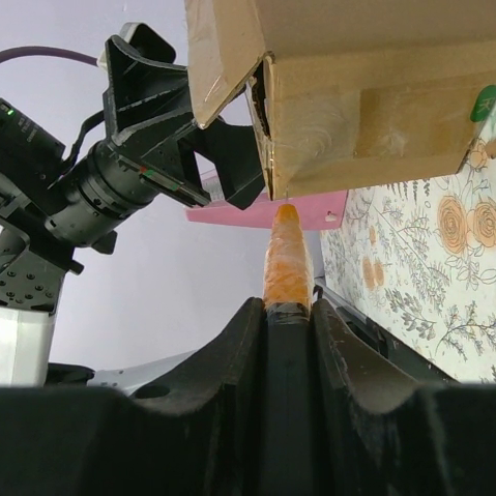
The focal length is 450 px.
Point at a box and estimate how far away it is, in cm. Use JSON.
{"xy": [361, 71], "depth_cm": 19.5}
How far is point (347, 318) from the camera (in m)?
0.59
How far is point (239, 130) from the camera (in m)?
0.34
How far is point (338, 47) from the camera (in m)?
0.18
